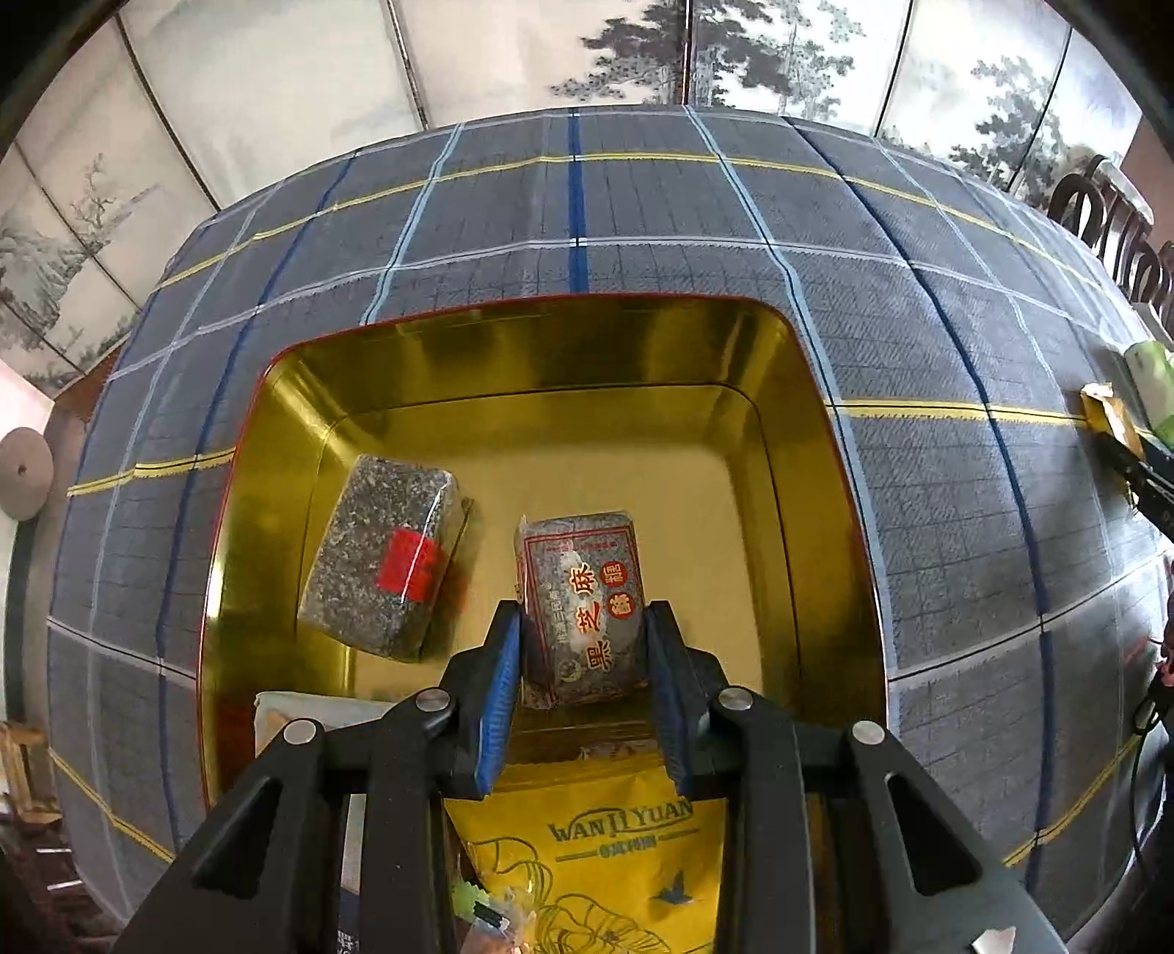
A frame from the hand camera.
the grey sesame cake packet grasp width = 0.029 meters
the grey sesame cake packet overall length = 0.048 meters
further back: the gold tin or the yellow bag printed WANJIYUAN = the gold tin
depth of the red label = 0.118 meters
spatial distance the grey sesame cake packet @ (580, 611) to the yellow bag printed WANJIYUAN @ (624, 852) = 0.060 meters
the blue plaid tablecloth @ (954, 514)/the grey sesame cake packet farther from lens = the blue plaid tablecloth
